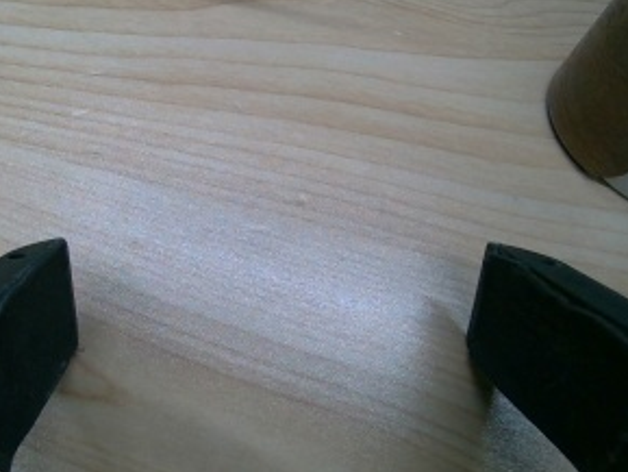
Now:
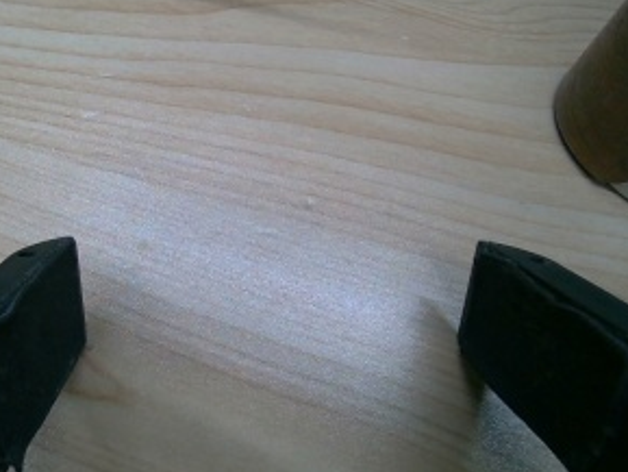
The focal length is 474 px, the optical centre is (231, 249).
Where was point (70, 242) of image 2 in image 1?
[61, 244]
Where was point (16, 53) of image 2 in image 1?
[6, 51]
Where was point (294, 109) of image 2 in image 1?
[286, 106]
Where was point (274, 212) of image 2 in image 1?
[267, 209]
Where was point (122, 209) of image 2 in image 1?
[113, 208]
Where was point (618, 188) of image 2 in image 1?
[610, 182]
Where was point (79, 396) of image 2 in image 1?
[70, 397]
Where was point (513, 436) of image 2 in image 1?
[507, 431]
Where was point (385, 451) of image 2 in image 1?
[378, 448]
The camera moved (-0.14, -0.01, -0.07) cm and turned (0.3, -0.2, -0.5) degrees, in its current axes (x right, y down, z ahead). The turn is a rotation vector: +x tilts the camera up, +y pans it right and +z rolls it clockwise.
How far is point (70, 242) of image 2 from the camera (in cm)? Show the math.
In image 1: (61, 244)
Lens distortion: small
Without the rotation = (61, 244) rotated by (-0.3, 0.2, 0.5) degrees = (63, 245)
Disparity in x = 63 - 70 = -7 px, too small to triangulate
Depth by eye ≈ 8.3 cm
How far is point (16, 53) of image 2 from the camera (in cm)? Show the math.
In image 1: (6, 51)
Lens distortion: small
Without the rotation = (6, 51) rotated by (-0.3, 0.2, 0.5) degrees = (10, 52)
Disparity in x = 10 - 16 = -6 px, too small to triangulate
Depth by eye ≈ 14.0 cm
